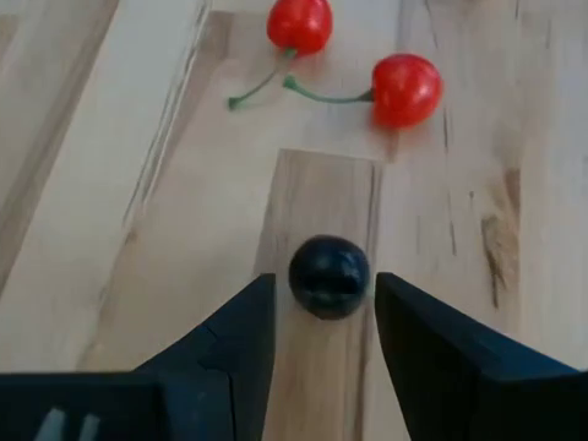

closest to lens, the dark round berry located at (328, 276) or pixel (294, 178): The dark round berry located at (328, 276)
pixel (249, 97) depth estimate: 15.9 cm
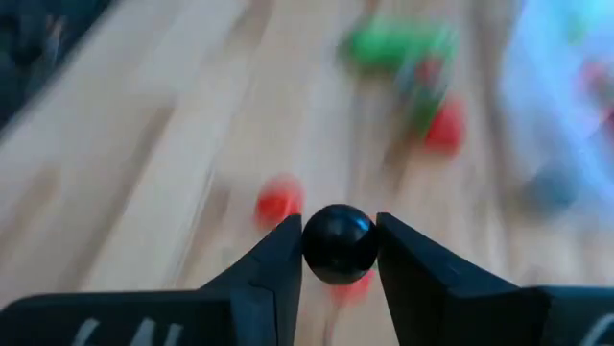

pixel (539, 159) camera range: 21.7 cm
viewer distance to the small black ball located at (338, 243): 9.4 cm
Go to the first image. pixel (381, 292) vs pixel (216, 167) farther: Pixel (216, 167)
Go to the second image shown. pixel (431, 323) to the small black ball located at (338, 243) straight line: 3.6 cm
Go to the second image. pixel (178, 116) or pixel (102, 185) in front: Pixel (102, 185)
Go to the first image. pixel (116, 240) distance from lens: 14.2 cm
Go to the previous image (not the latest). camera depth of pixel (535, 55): 15.8 cm
